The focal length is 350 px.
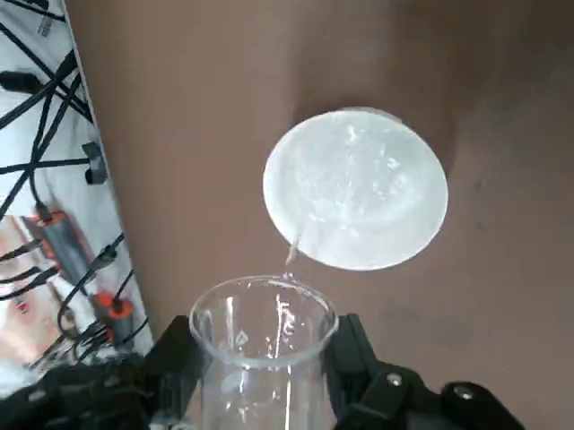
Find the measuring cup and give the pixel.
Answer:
(262,345)

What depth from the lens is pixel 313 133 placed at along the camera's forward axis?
0.21m

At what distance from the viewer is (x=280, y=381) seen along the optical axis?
0.389 ft

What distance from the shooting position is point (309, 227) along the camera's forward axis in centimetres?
26.0

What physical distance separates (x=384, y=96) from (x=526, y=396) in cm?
33.6

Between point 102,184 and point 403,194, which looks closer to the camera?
point 403,194

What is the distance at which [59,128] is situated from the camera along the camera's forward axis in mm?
337

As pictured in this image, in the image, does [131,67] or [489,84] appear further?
[131,67]

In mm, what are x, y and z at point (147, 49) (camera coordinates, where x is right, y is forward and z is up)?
(-107, 259, 128)

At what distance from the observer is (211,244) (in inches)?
14.08

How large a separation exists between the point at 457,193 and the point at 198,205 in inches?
8.86

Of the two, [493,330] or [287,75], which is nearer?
[287,75]

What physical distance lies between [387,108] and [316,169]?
0.06 m

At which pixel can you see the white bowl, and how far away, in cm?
[359,189], 23.7 cm

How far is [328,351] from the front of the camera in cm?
12.5

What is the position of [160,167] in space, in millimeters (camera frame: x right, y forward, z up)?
(-119, 321, 47)

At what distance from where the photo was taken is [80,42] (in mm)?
273

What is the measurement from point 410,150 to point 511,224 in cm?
11.5

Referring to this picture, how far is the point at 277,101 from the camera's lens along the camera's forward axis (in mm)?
252
